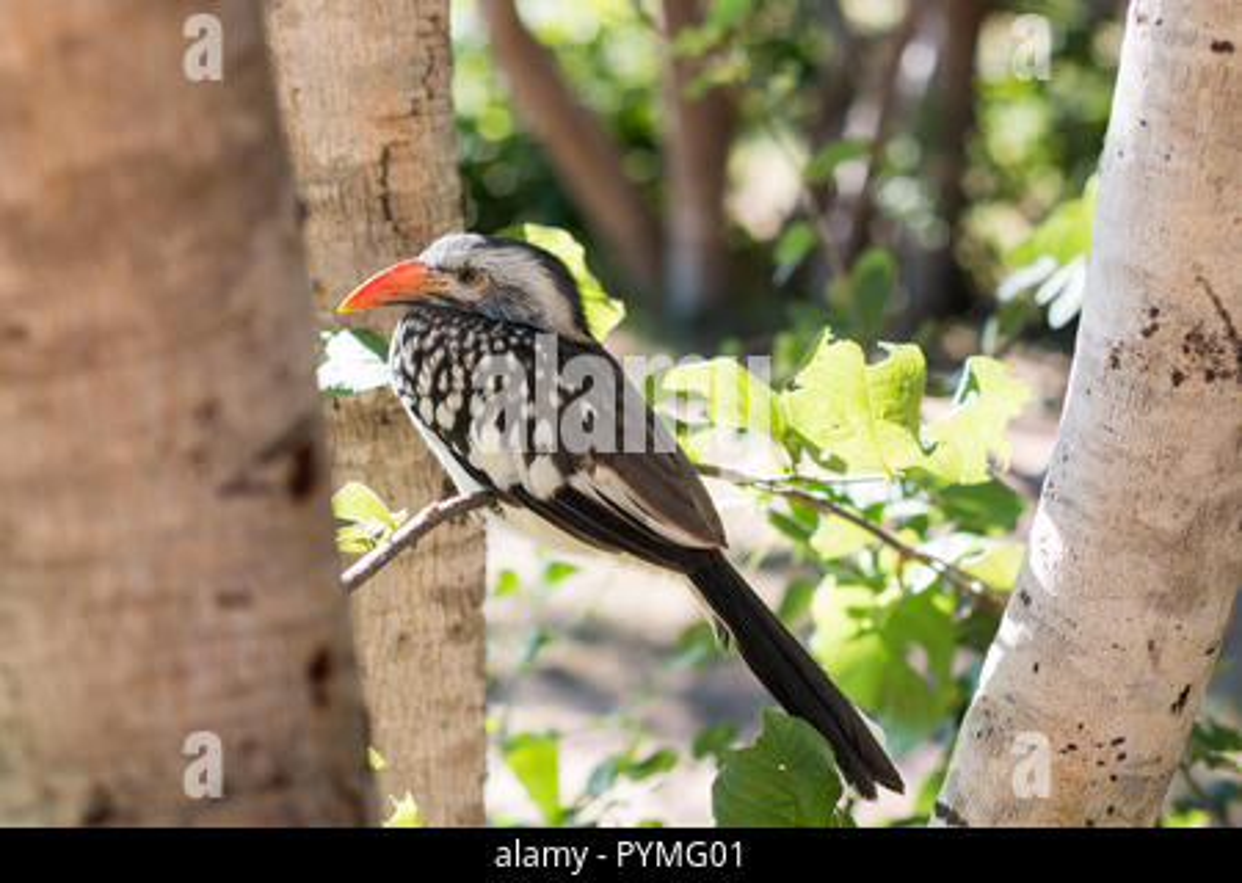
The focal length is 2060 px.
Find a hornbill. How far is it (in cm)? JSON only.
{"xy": [578, 451], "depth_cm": 104.6}
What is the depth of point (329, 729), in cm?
70.5
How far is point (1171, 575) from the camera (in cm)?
88.7
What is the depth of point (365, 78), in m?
1.061
